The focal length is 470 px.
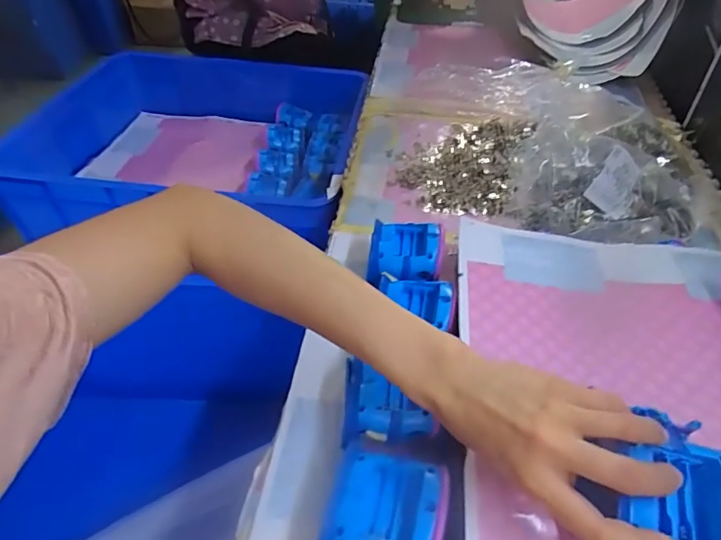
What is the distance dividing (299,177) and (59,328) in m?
0.726

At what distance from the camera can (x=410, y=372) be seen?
12.83 inches

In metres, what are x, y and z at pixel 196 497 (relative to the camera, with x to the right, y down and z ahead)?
(-0.222, 0.314, 0.692)

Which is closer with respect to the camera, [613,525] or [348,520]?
[613,525]

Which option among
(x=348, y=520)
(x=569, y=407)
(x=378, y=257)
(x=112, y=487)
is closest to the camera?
(x=569, y=407)

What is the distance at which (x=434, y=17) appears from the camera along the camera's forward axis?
1162 mm

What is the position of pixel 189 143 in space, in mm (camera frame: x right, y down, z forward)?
(-415, -315, 1203)

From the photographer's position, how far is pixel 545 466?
0.888 ft

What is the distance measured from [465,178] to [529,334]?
35.4 cm

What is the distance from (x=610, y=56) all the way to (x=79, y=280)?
3.601 feet

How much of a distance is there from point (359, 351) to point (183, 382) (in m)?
0.729

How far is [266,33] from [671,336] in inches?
42.29

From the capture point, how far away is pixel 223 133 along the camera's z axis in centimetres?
119.5

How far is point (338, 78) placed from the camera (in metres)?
1.085

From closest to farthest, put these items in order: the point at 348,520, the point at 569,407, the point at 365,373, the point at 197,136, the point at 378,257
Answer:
the point at 569,407, the point at 348,520, the point at 365,373, the point at 378,257, the point at 197,136

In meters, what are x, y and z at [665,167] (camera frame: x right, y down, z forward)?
(0.453, -0.152, 0.654)

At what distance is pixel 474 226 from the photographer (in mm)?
515

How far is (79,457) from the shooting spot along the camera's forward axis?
93.4cm

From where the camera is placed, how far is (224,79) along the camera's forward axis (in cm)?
112.9

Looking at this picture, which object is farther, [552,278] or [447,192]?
[447,192]

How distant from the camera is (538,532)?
31.3 cm

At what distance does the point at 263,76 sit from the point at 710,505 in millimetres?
1120

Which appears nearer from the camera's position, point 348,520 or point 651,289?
point 348,520
